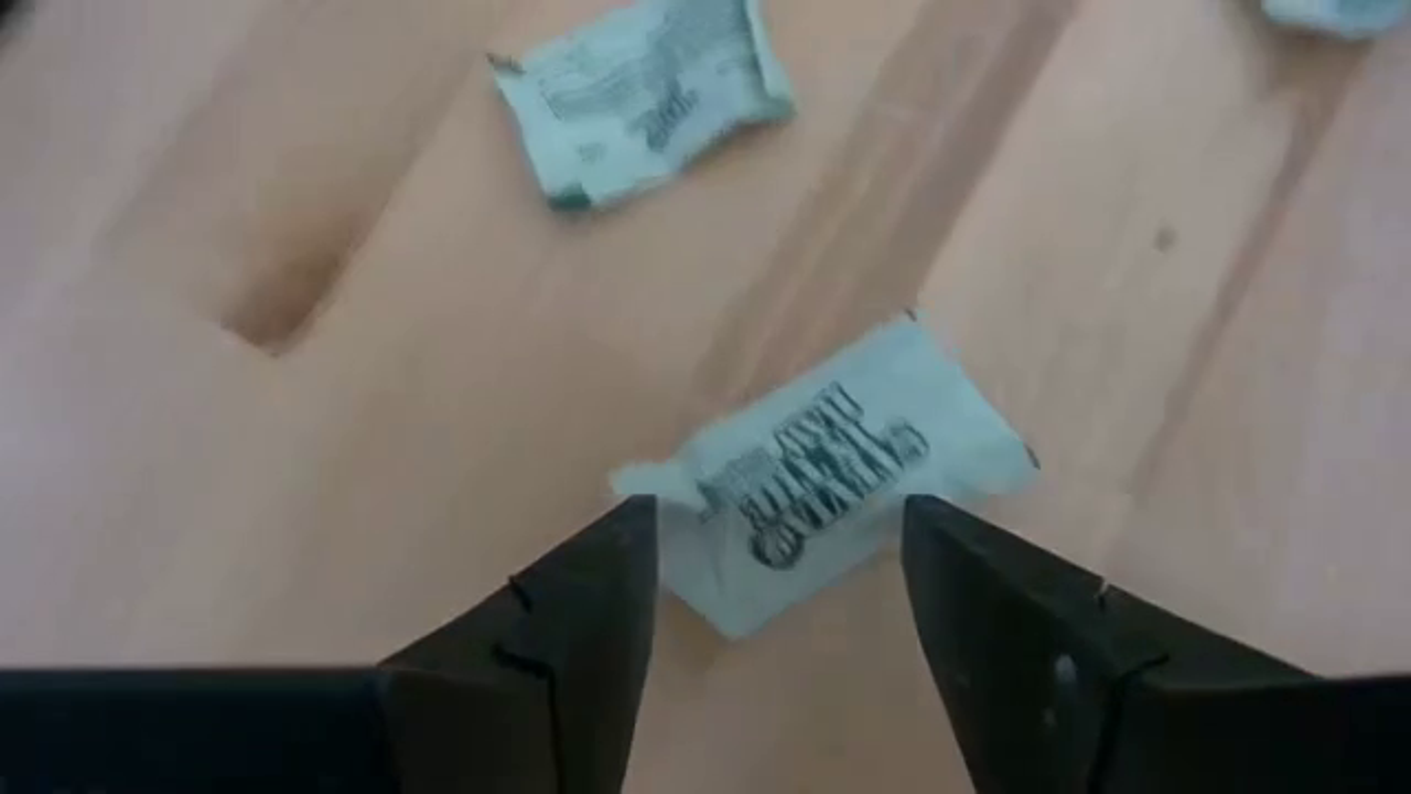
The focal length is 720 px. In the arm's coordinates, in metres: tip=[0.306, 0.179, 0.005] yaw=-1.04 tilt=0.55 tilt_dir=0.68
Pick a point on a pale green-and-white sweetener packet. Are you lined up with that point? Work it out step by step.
Pale green-and-white sweetener packet: at (827, 479)
Going straight down, the gripper lands at: (779, 524)
Offset right in the image ≈ 0.009 m
Offset up in the image ≈ 0.007 m
Image right, in the arm's axes = (cos(yaw), sin(yaw)) = (cos(-1.04), sin(-1.04)) = (0.506, -0.862)
Image up, in the arm's axes = (-sin(yaw), cos(yaw)) = (0.862, 0.506)
Move = offset right * image right + offset up * image up = 0.009 * (0.506, -0.862) + 0.007 * (0.862, 0.506) = (0.011, -0.004) m
Goal = tip + move = (0.306, 0.179) + (0.011, -0.004) = (0.317, 0.175) m
Length of the move = sqrt(0.011^2 + (-0.004)^2) = 0.012 m
Lined up (within 0.02 m)? 0.012 < 0.02, so yes
